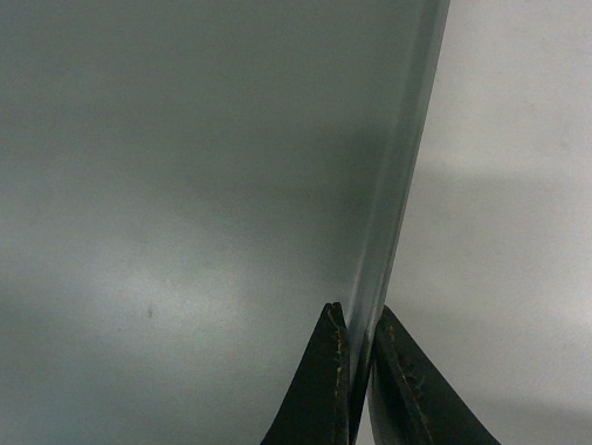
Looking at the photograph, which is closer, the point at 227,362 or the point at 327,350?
the point at 327,350

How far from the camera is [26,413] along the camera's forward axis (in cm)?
13.7

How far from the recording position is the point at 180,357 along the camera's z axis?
0.12 meters

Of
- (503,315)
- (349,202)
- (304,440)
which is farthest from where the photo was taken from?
(503,315)

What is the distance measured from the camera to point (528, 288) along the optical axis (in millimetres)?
152

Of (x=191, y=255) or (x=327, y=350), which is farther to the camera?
(x=191, y=255)

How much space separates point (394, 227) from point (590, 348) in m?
0.08

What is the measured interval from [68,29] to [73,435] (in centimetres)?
12.6

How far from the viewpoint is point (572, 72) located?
164 millimetres

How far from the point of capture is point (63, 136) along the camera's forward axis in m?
0.15

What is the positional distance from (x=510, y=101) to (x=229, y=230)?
0.381ft

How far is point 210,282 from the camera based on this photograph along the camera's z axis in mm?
121

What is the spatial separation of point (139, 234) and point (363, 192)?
0.06 metres

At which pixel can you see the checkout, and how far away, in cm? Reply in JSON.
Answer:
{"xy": [555, 103], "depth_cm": 16.3}

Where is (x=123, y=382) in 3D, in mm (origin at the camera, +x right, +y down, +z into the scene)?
(-46, 43, 126)

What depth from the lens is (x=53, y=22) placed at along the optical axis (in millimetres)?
160

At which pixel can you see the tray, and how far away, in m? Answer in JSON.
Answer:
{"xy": [157, 103], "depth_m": 0.138}

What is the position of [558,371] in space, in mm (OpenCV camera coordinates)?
(78, 44, 137)

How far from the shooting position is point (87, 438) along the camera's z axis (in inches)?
5.06
